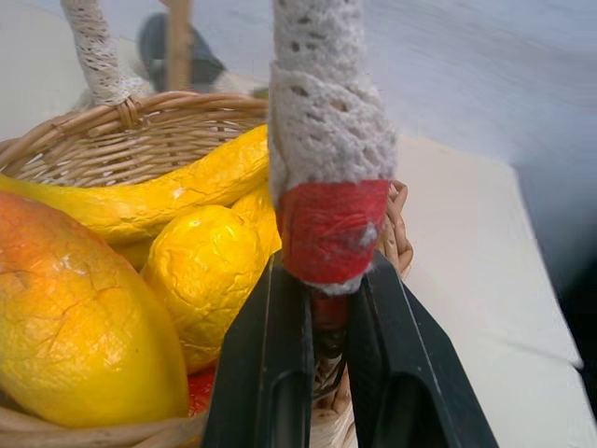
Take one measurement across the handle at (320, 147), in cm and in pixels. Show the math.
Actual size: about 2.1 cm
Edges: (269, 147), (395, 147)
Size in pixels = 395 - 269 = 126 px
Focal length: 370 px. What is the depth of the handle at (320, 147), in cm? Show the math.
Depth = focal length * actual size / size in pixels = 370 * 2.1 / 126 = 6.2 cm
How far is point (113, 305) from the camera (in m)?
0.109
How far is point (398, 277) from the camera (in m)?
0.072
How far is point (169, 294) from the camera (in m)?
0.129
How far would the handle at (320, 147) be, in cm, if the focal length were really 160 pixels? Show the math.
Depth = focal length * actual size / size in pixels = 160 * 2.1 / 126 = 2.7 cm
